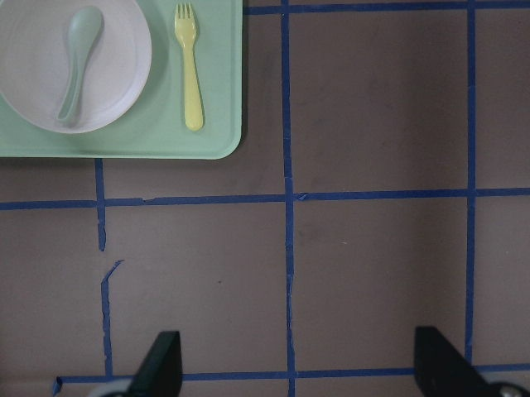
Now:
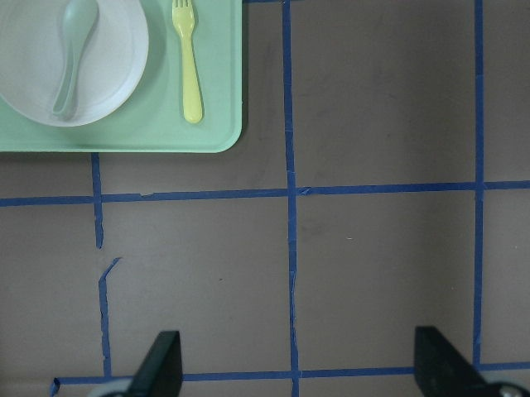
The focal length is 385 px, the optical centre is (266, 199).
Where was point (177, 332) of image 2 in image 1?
[177, 332]
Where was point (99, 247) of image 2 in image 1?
[102, 250]
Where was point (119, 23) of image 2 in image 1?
[123, 33]
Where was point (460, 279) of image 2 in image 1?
[452, 283]
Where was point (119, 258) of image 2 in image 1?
[121, 261]
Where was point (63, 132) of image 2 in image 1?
[68, 138]
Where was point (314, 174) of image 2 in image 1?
[311, 180]
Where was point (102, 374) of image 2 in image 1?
[103, 373]
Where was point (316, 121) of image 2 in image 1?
[313, 129]
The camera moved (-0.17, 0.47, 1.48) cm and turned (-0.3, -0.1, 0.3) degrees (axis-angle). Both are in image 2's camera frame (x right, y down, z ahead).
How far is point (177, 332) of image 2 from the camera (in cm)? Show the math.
Same point in image 1: (177, 332)
Lens distortion: small
With the camera's turn undone = (177, 332) rotated by (0.3, 0.1, -0.3) degrees = (179, 330)
Shift in x = 179 - 177 = 2 px, too small to triangulate
Depth by eye: about 50.4 cm
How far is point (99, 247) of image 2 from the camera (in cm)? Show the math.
Same point in image 1: (102, 250)
Lens distortion: small
With the camera's turn undone = (102, 250) rotated by (0.3, 0.1, -0.3) degrees = (103, 249)
Shift in x = 103 - 99 = 4 px, too small to triangulate
Depth by eye: about 49.2 cm
